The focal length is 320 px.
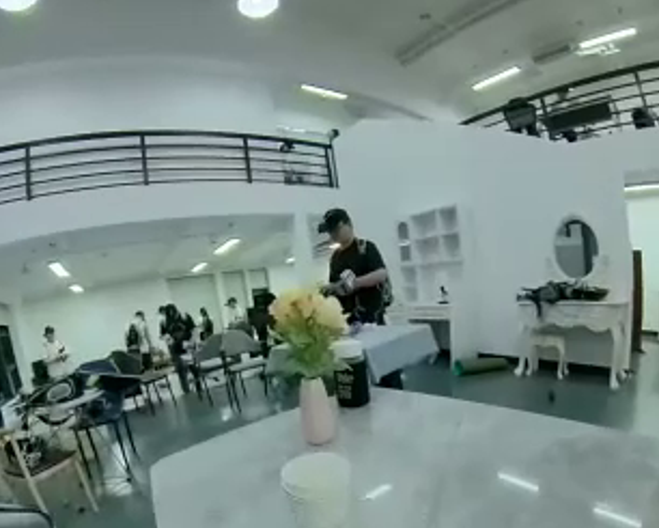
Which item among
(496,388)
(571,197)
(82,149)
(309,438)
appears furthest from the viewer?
(82,149)

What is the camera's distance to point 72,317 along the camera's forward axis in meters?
4.514

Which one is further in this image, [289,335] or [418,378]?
[418,378]

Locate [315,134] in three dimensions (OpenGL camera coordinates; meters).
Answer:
(-0.234, 2.381, -6.191)

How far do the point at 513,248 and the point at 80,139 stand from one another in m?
5.412

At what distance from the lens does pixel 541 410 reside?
208.3cm

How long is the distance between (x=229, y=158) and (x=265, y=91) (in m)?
1.781

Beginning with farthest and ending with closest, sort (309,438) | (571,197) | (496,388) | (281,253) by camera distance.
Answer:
(281,253) → (571,197) → (496,388) → (309,438)

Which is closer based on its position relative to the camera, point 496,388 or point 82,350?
point 496,388

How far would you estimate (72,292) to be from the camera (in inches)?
181.95

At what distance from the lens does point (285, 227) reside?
5643mm

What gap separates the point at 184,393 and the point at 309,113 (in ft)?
17.616

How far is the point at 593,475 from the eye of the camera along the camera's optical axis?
0.320 meters

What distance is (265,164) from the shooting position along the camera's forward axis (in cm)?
531.7

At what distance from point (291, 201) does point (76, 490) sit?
4.644 m

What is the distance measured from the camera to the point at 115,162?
3.990 m

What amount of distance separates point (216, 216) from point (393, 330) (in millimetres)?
3542

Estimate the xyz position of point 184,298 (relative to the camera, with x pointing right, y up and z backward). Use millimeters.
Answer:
(-2529, -500, -5416)

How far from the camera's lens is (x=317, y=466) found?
0.295 m

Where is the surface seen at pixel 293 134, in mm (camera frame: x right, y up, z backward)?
(-593, 2297, -5935)

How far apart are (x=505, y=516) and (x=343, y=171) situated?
18.603 feet

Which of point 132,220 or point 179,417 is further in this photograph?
point 132,220

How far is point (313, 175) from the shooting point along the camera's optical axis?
223.51 inches
